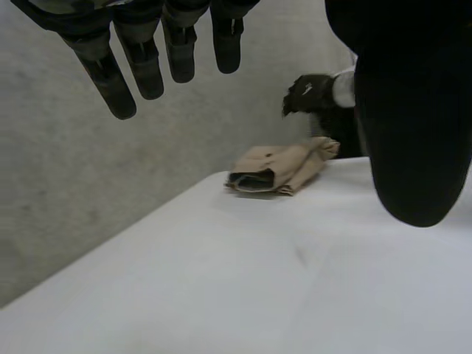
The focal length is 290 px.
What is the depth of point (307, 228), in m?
0.480
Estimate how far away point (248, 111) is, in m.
1.225
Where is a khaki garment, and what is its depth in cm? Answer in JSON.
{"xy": [268, 169], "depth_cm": 62.4}
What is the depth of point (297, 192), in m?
0.623
